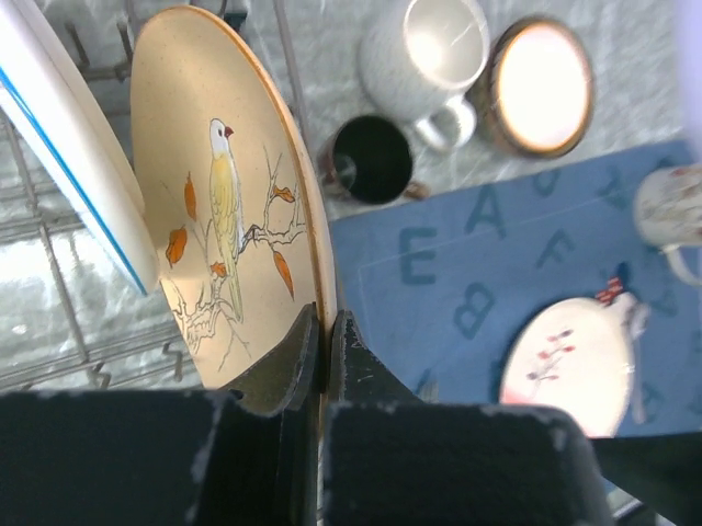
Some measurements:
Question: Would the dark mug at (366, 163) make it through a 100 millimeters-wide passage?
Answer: Yes

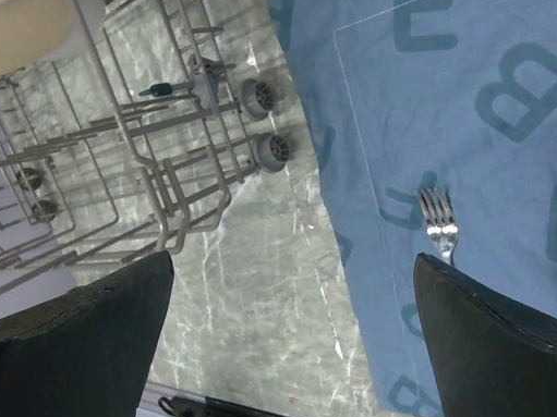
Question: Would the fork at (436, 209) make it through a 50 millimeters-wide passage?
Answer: Yes

